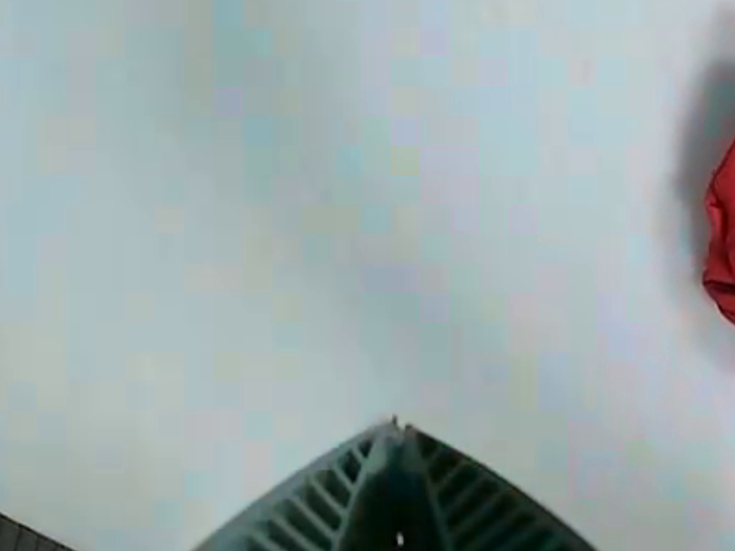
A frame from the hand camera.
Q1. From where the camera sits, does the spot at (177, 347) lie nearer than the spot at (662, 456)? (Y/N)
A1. N

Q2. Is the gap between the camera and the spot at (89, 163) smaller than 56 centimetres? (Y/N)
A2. Y

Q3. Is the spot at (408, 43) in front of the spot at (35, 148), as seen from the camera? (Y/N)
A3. Y

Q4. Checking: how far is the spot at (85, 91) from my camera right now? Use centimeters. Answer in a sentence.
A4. Along the camera's viewing axis, the spot at (85, 91) is 35.2 centimetres out.

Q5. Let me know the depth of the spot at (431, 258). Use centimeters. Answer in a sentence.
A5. The estimated depth of the spot at (431, 258) from the camera is 29.6 centimetres.

